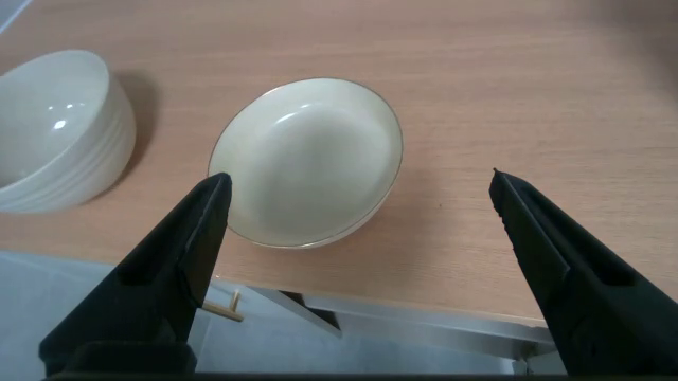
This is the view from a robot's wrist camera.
If you measured straight from the point at (47,275) to the point at (266,252) with a ruler, what would you get in millimeters? Tell me briefly. -> Around 561 mm, point to point.
Find the real distance, not the image one, between the point at (212,143) and the point at (204,53). Give it in millimeters. Tell me briefly. -> Close to 127 mm.
Looking at this photo, what's the depth of the point at (338,66) in millimeters? Tell me briefly. -> Looks like 326 mm.
What is the true 3D distance from the point at (443,147) to the point at (338,66) in millimeters? Tell me briefly. -> Best guess: 135 mm.
The point at (494,307) further away than the point at (443,147)? Return a boolean. -> False
I want to know how far the point at (266,252) is from the camera. Give it in millimeters. Tell me briefly. -> I'd say 255 mm.
